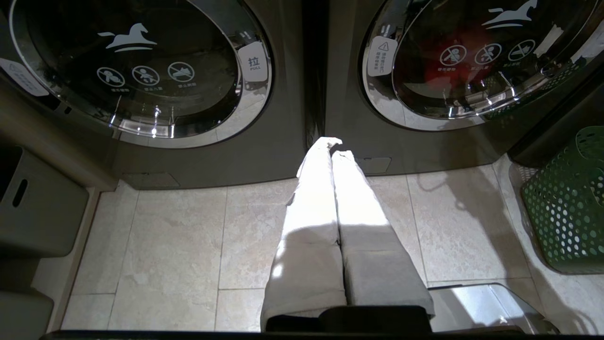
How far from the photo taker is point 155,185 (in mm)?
1132

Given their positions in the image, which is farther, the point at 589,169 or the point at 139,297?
the point at 139,297

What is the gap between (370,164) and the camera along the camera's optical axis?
1.08 meters

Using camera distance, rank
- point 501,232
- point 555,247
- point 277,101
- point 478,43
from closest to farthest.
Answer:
point 478,43
point 277,101
point 555,247
point 501,232

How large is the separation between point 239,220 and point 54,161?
23.37 inches

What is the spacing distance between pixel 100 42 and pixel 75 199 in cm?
69.5

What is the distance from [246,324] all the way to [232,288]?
119 millimetres

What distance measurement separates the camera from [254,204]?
1.15 meters

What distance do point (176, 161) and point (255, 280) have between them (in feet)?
1.52

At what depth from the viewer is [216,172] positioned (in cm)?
106.7

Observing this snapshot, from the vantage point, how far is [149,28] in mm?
574

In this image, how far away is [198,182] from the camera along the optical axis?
3.705 ft

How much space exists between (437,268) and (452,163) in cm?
37.7

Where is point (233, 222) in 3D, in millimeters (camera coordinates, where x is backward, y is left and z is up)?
(-1120, 244, -180)

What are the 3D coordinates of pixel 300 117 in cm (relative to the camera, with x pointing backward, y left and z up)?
(-87.7, 0.2, 15.3)

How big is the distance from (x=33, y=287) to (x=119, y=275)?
0.879ft

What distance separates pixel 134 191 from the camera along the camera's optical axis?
1189 mm

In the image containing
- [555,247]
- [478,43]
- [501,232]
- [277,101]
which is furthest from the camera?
[501,232]

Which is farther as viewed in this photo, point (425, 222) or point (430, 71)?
point (425, 222)

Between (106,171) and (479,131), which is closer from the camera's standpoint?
(479,131)

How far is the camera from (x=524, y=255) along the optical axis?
1.02 m

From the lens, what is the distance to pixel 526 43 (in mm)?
657

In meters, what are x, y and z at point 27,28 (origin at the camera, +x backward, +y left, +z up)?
(-0.559, 0.493, 0.258)
